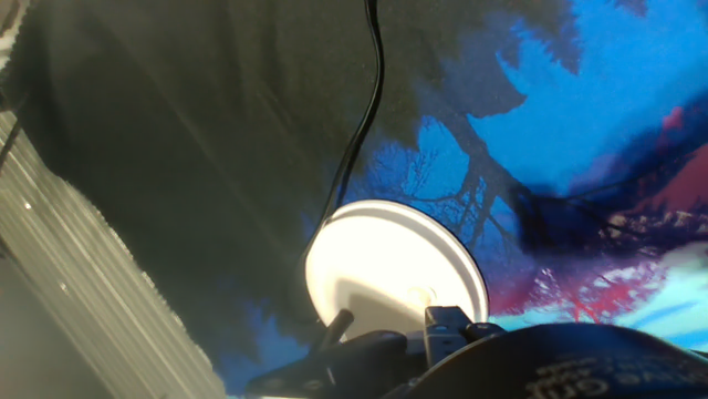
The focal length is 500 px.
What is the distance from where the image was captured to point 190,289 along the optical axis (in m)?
0.538

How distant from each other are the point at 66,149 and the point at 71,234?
0.473ft

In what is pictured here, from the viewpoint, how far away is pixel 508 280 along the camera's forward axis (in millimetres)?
334

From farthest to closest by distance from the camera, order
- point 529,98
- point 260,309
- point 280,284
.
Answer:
1. point 260,309
2. point 280,284
3. point 529,98

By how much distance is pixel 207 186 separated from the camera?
44.9 cm

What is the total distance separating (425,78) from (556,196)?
0.344 ft

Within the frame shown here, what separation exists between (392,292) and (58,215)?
47.3 centimetres

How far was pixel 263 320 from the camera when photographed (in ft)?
1.619

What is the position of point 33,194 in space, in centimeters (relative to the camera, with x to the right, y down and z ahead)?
(-40.5, -0.9, 62.1)

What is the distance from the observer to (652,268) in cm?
28.3

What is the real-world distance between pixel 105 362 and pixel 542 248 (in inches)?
26.93

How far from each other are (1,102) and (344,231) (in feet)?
1.515

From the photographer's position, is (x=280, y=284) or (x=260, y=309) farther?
(x=260, y=309)

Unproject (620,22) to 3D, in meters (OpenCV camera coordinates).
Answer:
(0.125, -0.086, 0.243)

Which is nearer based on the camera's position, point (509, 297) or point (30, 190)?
point (509, 297)

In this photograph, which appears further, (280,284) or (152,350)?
(152,350)

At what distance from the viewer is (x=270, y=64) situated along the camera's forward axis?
0.357 meters

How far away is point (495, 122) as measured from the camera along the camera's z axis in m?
0.294

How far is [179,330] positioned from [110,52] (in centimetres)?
32.0

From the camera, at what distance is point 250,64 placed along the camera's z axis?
1.197 feet

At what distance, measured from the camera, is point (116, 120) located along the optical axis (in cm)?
46.9

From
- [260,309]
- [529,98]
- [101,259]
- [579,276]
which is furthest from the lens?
[101,259]

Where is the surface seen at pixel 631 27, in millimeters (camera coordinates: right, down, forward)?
(130, -84, 241)
